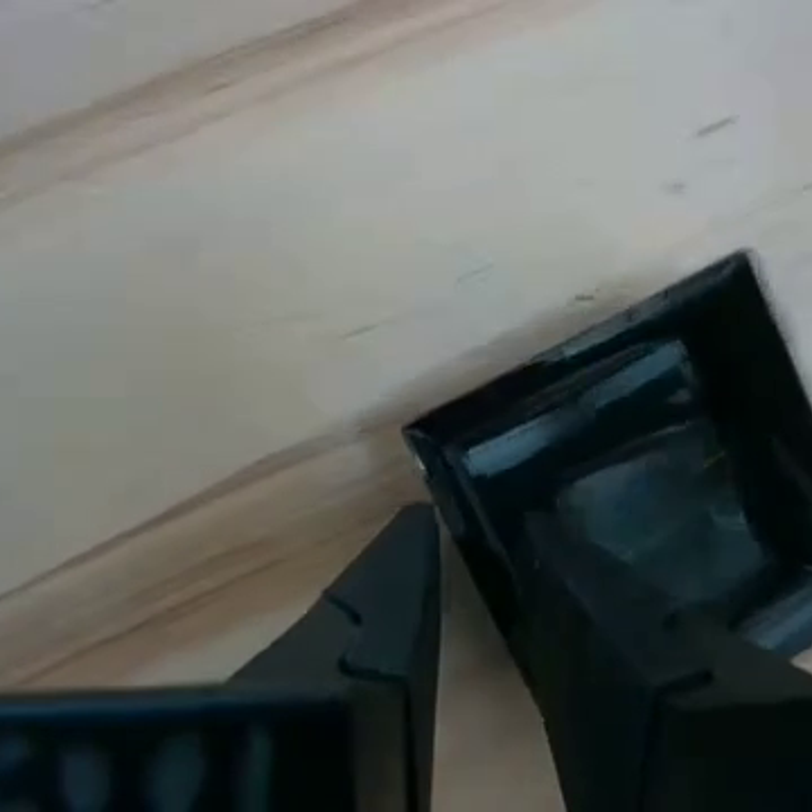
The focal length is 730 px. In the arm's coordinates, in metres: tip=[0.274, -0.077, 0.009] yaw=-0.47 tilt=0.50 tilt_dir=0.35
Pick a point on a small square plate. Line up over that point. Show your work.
Small square plate: pixel (664, 461)
Where the gripper would land: (488, 539)
Offset right in the image ≈ 0.031 m
Offset up in the image ≈ 0.011 m
Image right, in the arm's axes = (cos(yaw), sin(yaw)) = (cos(-0.47), sin(-0.47)) = (0.892, -0.453)
Image up, in the arm's axes = (-sin(yaw), cos(yaw)) = (0.453, 0.892)
Move = offset right * image right + offset up * image up = 0.031 * (0.892, -0.453) + 0.011 * (0.453, 0.892) = (0.033, -0.004) m
Target = tip + move = (0.274, -0.077) + (0.033, -0.004) = (0.307, -0.081) m
Length of the move = sqrt(0.033^2 + (-0.004)^2) = 0.033 m
Lined up to begin with (within 0.02 m)? 0.033 >= 0.02, so no
